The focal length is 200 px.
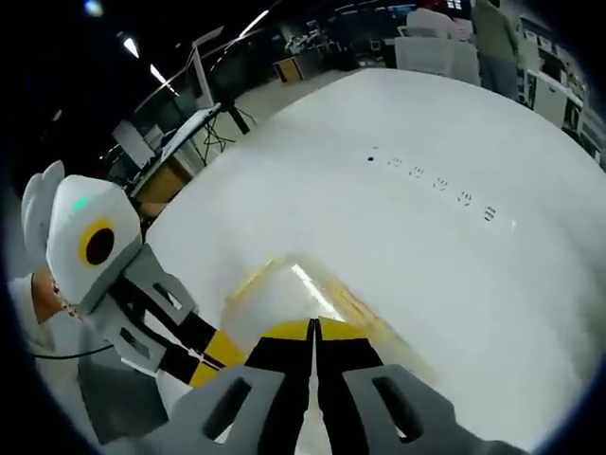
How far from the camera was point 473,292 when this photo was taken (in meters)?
0.154

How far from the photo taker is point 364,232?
0.810 feet

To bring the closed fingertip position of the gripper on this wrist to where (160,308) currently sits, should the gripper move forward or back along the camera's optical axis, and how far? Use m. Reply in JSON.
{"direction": "back", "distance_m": 0.023}

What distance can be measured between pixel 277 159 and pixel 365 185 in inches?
8.86

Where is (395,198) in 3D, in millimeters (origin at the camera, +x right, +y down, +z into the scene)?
(116, -44, 256)

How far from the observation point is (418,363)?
0.467 feet

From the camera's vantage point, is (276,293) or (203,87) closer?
(276,293)

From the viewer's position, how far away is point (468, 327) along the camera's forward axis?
13.8 centimetres

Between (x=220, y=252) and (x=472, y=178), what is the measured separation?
0.434 metres

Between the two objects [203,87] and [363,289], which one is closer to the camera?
[363,289]

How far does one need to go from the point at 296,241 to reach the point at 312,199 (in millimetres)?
75

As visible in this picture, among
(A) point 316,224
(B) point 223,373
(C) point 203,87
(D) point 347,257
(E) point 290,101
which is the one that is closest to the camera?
(B) point 223,373

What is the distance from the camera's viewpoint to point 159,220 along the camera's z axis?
1.794 ft

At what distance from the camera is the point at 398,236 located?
226 mm

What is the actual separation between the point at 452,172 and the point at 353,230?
0.183 metres

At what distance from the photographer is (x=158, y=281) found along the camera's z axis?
111mm

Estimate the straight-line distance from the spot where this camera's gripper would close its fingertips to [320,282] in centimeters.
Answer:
10.5

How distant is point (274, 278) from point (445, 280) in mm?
211

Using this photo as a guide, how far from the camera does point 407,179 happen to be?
26.6cm

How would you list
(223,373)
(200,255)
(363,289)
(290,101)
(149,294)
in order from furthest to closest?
1. (290,101)
2. (200,255)
3. (363,289)
4. (149,294)
5. (223,373)

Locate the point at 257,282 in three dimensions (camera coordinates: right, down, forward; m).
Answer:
(-0.074, 0.072, 0.264)

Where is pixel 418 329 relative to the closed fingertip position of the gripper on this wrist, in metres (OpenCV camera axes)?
(0.096, 0.043, 0.034)

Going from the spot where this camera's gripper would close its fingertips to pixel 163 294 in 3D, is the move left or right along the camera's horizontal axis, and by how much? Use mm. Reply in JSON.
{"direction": "left", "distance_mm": 120}

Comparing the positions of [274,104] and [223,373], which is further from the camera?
[274,104]

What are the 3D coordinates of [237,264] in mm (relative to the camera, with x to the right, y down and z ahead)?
(-115, 53, 296)

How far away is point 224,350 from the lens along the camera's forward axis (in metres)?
0.119

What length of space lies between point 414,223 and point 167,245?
54.9cm
